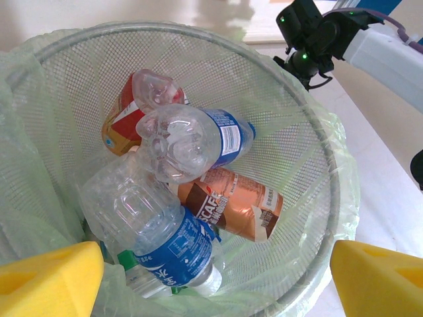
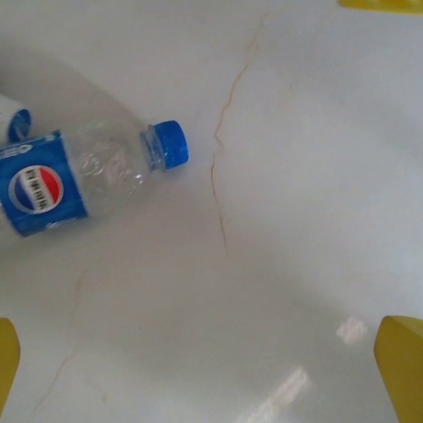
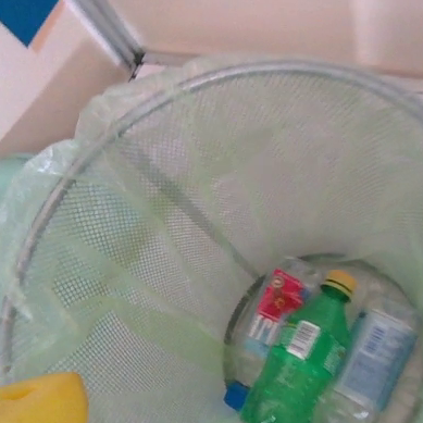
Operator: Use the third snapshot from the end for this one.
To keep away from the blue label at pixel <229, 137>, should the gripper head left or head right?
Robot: Left
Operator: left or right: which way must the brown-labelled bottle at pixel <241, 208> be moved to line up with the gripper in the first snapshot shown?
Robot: Left
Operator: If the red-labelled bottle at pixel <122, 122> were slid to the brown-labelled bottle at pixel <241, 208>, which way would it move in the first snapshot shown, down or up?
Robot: Down
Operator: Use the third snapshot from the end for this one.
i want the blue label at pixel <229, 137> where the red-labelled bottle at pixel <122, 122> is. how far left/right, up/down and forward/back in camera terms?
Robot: 0.101 meters to the left, 0.017 meters up, 0.025 meters forward
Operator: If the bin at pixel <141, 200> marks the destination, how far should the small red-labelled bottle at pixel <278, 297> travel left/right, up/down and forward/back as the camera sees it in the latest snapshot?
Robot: 0.094 meters to the left, 0.083 meters up, 0.140 meters back
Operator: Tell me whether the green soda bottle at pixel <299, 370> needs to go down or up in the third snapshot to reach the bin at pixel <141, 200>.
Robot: Up
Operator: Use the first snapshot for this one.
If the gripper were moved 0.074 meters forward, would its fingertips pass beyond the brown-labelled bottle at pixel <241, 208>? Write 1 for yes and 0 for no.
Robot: 0
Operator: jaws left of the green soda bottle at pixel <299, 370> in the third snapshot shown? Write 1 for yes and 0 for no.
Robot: 1
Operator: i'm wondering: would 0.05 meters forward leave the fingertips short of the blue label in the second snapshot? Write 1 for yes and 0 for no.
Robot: 1
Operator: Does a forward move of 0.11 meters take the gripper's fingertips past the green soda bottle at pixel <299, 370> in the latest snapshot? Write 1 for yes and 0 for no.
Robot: 0
